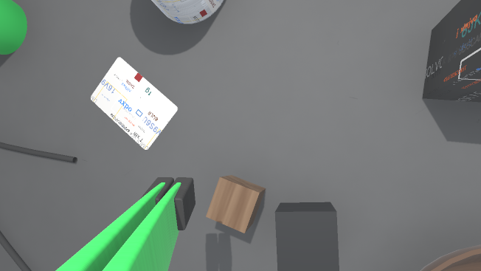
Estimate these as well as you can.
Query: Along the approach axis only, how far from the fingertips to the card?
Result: Roughly 0.140 m
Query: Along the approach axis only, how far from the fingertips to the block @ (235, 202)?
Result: Roughly 0.056 m
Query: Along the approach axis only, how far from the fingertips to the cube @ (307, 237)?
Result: Roughly 0.030 m
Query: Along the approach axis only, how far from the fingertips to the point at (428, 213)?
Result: Roughly 0.057 m
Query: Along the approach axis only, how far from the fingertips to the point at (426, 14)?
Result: Roughly 0.117 m
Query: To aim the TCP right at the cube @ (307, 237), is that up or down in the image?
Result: Down
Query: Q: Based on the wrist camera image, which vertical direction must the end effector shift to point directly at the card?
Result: Up
